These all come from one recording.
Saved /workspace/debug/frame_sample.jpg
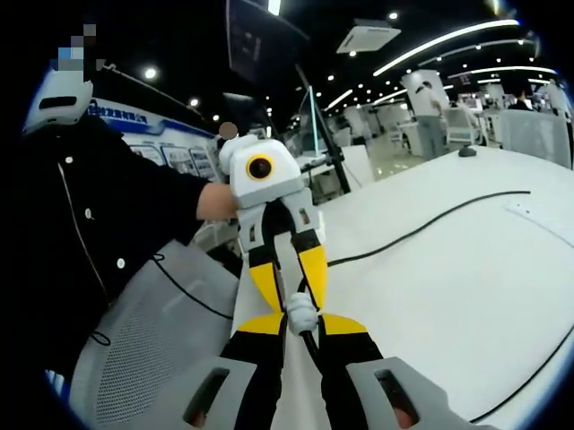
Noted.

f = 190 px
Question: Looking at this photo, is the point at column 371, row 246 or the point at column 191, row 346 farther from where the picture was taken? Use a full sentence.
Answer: Between the point at column 371, row 246 and the point at column 191, row 346, the more distant from the lens is the point at column 371, row 246.

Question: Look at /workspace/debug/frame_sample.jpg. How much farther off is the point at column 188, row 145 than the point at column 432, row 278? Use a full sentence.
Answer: The camera's distance to the point at column 188, row 145 is greater than its distance to the point at column 432, row 278 by 2803 mm.

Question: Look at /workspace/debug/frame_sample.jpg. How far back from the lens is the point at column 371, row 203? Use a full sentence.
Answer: The point at column 371, row 203 has a depth from the camera of 488 mm.

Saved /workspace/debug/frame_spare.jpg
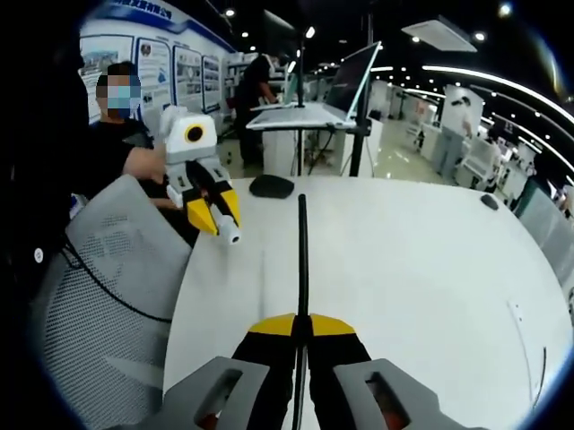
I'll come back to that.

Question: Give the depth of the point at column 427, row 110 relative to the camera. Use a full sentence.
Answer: Along the camera's viewing axis, the point at column 427, row 110 is 3595 mm out.

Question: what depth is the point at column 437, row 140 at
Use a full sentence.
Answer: Along the camera's viewing axis, the point at column 437, row 140 is 2491 mm out.

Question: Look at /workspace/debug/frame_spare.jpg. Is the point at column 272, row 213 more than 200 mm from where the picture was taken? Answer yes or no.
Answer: yes

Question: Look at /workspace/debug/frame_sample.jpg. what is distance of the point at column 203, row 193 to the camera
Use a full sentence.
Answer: Measured from the camera, the point at column 203, row 193 is 348 mm away.

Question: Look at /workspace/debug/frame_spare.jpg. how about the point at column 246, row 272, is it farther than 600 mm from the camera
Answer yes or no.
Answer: no

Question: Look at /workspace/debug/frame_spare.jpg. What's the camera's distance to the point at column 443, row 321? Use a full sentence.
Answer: In camera coordinates, the point at column 443, row 321 has a depth of 178 mm.

